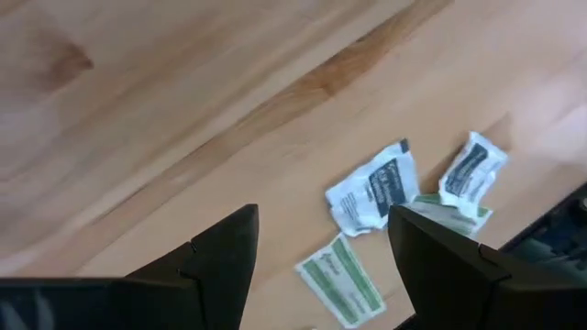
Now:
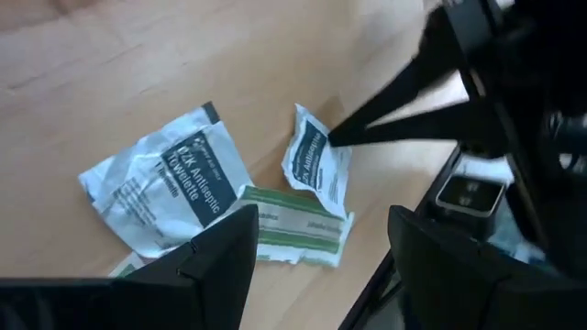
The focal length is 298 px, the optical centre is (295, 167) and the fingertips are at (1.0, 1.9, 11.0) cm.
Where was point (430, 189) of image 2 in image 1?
[576, 192]
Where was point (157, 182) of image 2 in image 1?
[363, 194]
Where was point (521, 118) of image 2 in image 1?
out of view
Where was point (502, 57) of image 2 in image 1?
out of view
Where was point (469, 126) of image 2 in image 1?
out of view
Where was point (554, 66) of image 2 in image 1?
out of view
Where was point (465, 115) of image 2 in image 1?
out of view
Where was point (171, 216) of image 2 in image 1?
[366, 213]
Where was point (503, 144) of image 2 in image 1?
out of view
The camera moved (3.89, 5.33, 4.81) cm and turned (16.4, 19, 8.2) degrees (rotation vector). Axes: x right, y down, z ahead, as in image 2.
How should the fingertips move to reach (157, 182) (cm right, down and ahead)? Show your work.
Same point in image 1: (363, 194)
Lens distortion: small
With the camera's turn undone = (363, 194) rotated by (-16.4, -19, -8.2) degrees = (273, 280)
Disparity in x = 273 - 157 = 116 px
Pixels from centre = 273 - 295 = -22 px
Depth = (focal length * move right - pixels from centre * move ahead) / disparity = (298 * 3.89 - (-22) * 4.81) / 116 = (1159.22 - (-105.82)) / 116 = 1265.04 / 116 = 10.9 cm
Right of the camera = (x - centre x) * depth / focal length = (157 - 295) * 10.9 / 298 = -5.0 cm
Down from the camera = (y - centre y) * depth / focal length = (182 - 167) * 10.9 / 298 = 0.5 cm
Offset = (right, down, depth) - fingertips = (-5.0, 0.5, 10.9) - (1.0, 1.9, 11.0) = (-6.0, -1.4, -0.1) cm
Between the fingers? no
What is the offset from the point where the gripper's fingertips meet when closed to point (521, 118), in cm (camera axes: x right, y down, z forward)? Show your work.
Same point in image 1: out of view, so can't triangulate
Depth by eye ~ 13.2 cm
Right of the camera = (x - centre x) * depth / focal length = (521 - 295) * 13.2 / 298 = 10.0 cm
Down from the camera = (y - centre y) * depth / focal length = (118 - 167) * 13.2 / 298 = -2.2 cm
Offset = (right, down, depth) - fingertips = (10.0, -2.2, 13.2) - (1.0, 1.9, 11.0) = (9.0, -4.1, 2.2) cm
Between the fingers? no
